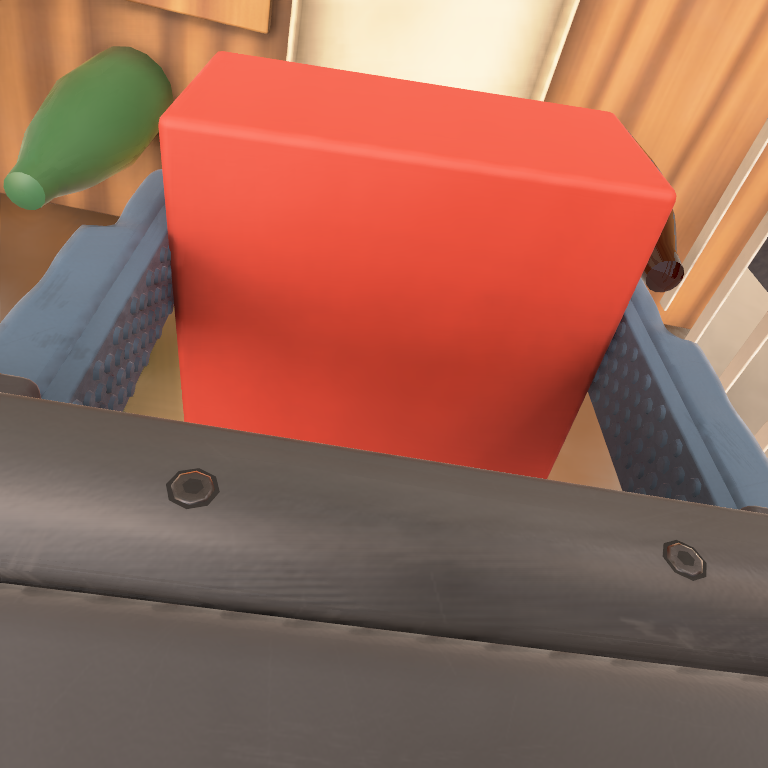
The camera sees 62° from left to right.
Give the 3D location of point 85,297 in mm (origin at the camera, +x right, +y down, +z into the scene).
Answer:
(-45, -13, 97)

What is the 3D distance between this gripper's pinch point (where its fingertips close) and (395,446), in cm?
4.5

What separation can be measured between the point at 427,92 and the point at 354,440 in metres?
0.078

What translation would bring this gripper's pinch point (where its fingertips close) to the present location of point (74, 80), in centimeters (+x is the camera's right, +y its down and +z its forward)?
(-21.8, -18.1, 29.3)

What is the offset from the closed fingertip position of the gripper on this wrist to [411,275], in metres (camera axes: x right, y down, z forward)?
(0.002, 0.009, -0.028)

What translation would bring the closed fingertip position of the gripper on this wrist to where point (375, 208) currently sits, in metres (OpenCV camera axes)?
(-0.005, -0.001, -0.037)

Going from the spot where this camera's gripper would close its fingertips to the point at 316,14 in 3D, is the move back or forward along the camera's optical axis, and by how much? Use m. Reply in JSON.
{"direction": "forward", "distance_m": 0.339}

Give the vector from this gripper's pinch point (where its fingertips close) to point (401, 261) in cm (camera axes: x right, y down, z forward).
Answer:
(0.0, 0.7, -3.0)

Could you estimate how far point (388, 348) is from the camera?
0.436ft

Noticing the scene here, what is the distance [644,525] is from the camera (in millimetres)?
69

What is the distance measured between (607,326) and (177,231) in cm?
8.5

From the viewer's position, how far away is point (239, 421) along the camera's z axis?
147 millimetres

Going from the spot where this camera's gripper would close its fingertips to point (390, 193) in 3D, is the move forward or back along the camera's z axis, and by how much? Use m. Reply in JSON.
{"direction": "back", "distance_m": 0.039}

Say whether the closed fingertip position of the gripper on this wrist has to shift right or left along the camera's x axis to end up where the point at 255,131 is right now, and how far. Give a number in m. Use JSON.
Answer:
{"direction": "left", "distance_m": 0.024}

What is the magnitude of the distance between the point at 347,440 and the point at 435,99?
77mm

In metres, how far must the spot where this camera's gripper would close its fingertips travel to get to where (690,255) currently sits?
0.363

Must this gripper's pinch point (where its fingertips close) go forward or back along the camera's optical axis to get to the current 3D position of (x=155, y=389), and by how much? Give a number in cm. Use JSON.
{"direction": "forward", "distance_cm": 31.3}

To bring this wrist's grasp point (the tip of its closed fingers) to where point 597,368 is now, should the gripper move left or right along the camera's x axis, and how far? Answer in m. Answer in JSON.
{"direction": "right", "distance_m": 0.043}

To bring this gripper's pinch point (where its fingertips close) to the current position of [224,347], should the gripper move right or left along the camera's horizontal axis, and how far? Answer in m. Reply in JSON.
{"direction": "left", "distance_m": 0.036}

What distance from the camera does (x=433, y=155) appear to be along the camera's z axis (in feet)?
0.353
